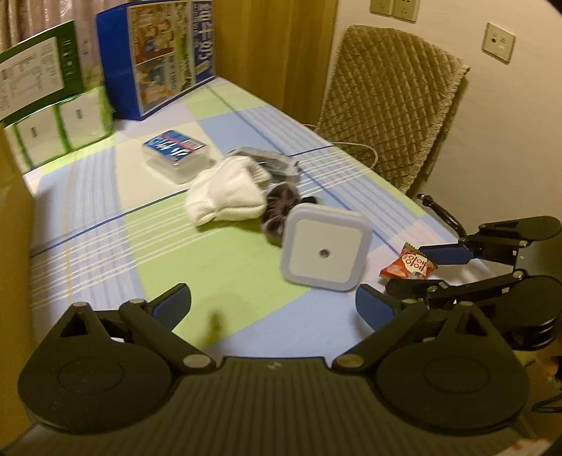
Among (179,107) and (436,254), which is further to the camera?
(179,107)

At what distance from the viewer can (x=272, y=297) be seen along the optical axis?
20.5 centimetres

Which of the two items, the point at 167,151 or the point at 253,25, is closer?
the point at 167,151

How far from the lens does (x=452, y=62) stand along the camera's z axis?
1.477 feet

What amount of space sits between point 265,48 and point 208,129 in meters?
0.470

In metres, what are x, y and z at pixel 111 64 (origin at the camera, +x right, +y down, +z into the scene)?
(-0.291, -0.282, 0.337)

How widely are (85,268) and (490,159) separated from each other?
863 mm

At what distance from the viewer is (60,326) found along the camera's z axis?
0.062 meters

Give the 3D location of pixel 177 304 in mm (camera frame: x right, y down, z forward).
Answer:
(-49, 42, 122)

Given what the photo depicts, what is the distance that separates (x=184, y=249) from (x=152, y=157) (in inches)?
5.72

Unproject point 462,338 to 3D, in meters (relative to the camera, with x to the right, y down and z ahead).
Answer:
(0.056, 0.035, 0.057)

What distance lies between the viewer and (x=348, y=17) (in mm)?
665

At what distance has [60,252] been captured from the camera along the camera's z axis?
212mm

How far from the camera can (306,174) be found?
325 millimetres

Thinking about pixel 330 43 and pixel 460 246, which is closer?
pixel 460 246

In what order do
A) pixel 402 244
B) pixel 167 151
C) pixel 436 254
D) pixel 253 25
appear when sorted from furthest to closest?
pixel 253 25 → pixel 167 151 → pixel 402 244 → pixel 436 254

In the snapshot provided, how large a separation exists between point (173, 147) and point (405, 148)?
0.627 m

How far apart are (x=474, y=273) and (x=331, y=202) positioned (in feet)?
0.618

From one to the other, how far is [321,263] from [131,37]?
0.442 meters

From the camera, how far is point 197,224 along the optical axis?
0.243 metres

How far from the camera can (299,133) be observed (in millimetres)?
402

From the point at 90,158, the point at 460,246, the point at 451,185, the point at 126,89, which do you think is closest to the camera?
the point at 460,246

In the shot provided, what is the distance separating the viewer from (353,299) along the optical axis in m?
0.205
